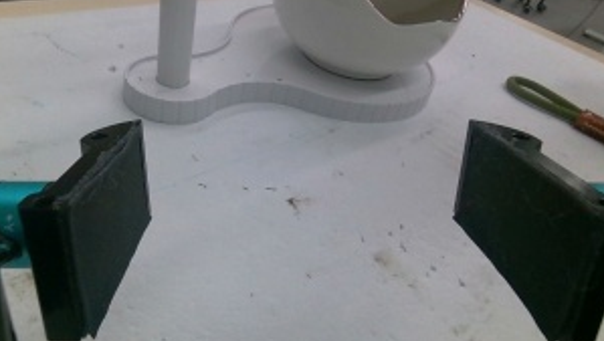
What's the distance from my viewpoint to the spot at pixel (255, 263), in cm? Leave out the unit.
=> 19.4
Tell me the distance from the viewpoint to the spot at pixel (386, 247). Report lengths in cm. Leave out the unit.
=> 22.2
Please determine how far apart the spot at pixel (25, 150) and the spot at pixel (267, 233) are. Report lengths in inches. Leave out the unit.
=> 5.0
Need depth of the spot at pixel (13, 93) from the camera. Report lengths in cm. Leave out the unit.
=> 23.7
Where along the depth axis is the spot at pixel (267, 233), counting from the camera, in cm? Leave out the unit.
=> 20.9
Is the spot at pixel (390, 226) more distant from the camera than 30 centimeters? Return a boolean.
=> False
